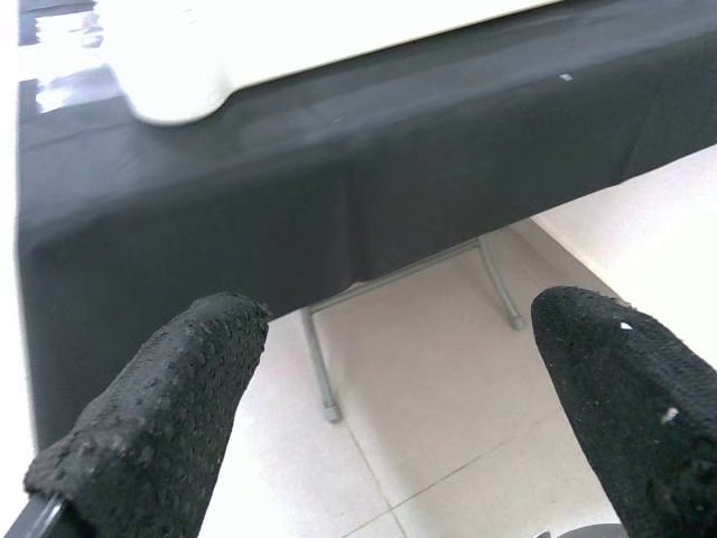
- I want the one farther from the camera, the spot at pixel 268,483 or the spot at pixel 292,151.
- The spot at pixel 268,483
- Not the pixel distance, the real one: how far is the spot at pixel 359,447 from the spot at pixel 601,253?
- 0.670 m
- Distance from the spot at pixel 268,483 to the spot at pixel 266,318?
- 0.834 m
- Tell me the distance from the camera to the spot at pixel 359,447.
- 0.881 m
